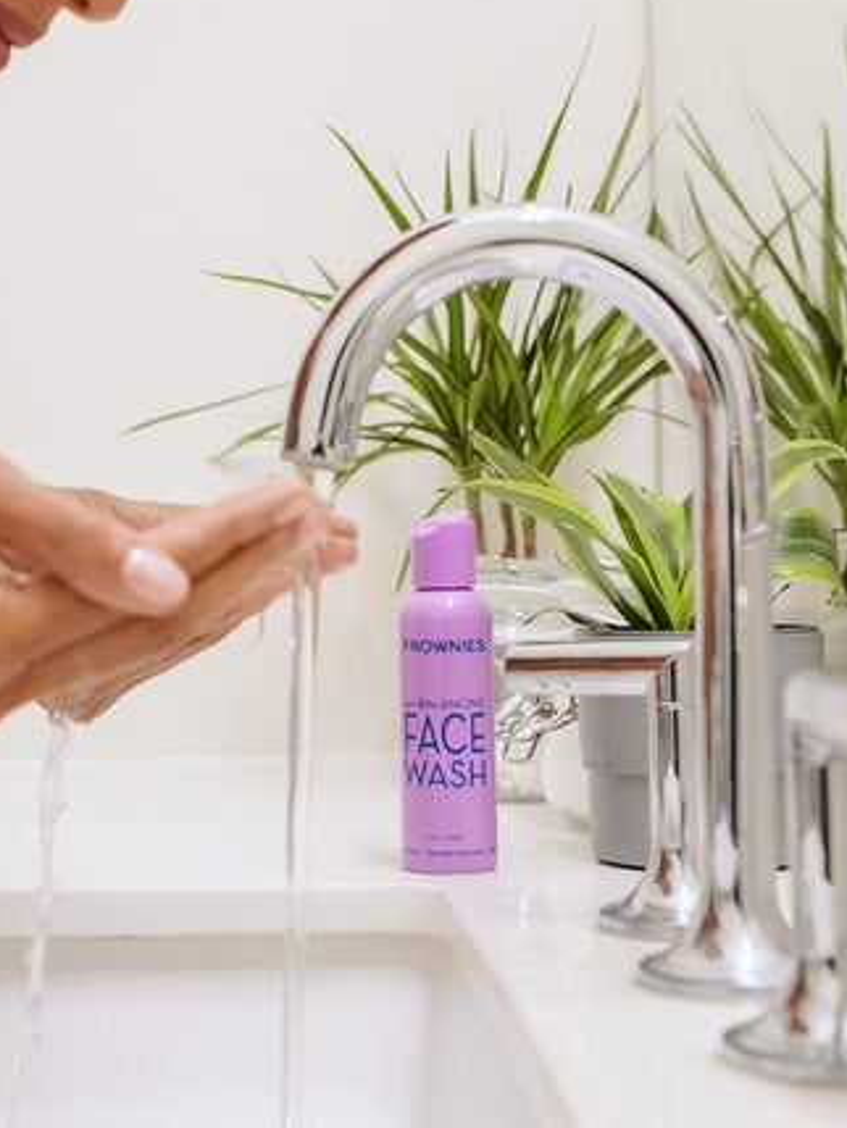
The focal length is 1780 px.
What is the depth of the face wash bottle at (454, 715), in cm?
94.1
